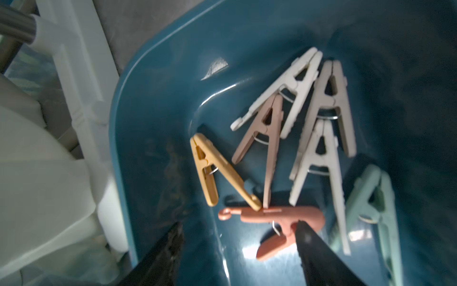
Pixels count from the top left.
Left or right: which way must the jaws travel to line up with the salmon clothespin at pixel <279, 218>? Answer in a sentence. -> To bring the tool in line with the salmon clothespin at pixel <279, 218>, nudge it right.
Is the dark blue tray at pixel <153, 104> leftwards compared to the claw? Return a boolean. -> True
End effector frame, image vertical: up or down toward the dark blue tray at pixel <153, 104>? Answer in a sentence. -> As shown by the wrist cam, the gripper reaches the dark blue tray at pixel <153, 104> in aim by moving up.
